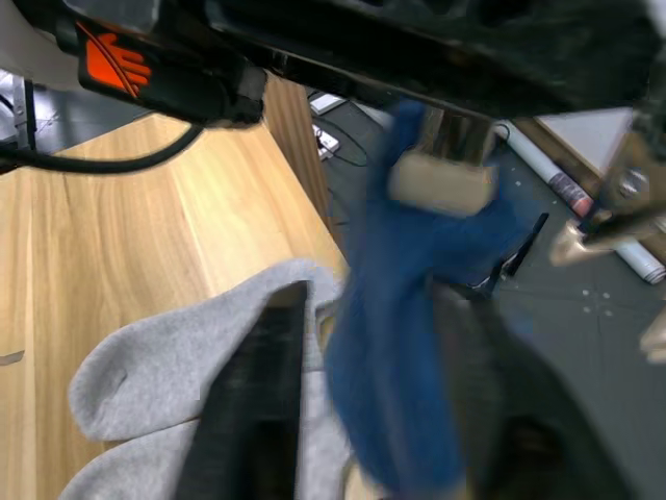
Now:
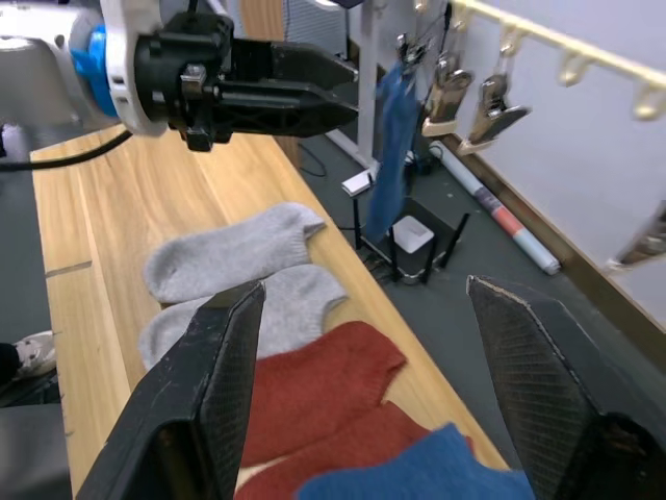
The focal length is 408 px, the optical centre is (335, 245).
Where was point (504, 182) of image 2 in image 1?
[588, 166]
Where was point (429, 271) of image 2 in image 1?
[494, 279]
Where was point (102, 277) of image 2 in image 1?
[33, 379]
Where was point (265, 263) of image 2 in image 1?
hidden
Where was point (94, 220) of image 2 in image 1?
[37, 283]
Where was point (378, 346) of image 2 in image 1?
out of view
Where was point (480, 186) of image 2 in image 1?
[557, 172]
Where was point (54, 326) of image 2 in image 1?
out of view
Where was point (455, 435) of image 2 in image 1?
out of view
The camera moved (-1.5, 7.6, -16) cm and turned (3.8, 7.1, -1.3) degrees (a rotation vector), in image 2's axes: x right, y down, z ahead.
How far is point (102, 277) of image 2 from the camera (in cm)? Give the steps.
Match in image 1: (33, 379)
Lens distortion: small
With the camera's turn undone = (33, 379) rotated by (-3.8, -7.1, 1.3) degrees = (-67, 418)
Parallax in x = -67 − 102 = -169 px
Pixels from centre = -67 − 335 = -402 px
Depth = (focal length × move right − pixels from centre × move ahead) / parallax = (408 × (-1.5) − (-402) × (-16)) / (-169) = (-612 − 6432) / (-169) = -7044 / (-169) = 41.7 cm
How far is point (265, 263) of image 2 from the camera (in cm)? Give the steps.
Match in image 1: hidden, so can't triangulate
Estimated depth ≈ 40.3 cm
